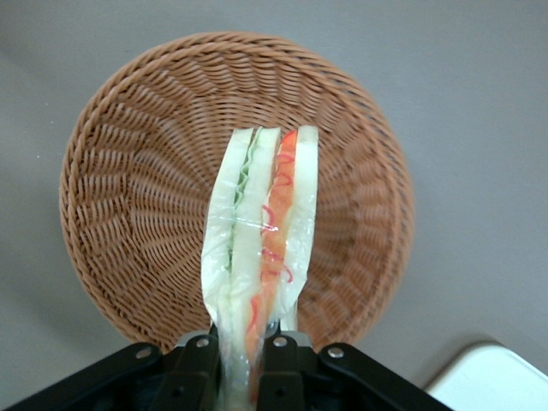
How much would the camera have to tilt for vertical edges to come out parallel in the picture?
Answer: 78°
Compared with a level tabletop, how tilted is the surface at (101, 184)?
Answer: 60°
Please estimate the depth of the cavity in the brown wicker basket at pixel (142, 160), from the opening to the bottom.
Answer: 4.7 centimetres
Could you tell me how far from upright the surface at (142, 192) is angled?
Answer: 88°
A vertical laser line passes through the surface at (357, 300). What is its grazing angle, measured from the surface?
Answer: 27°
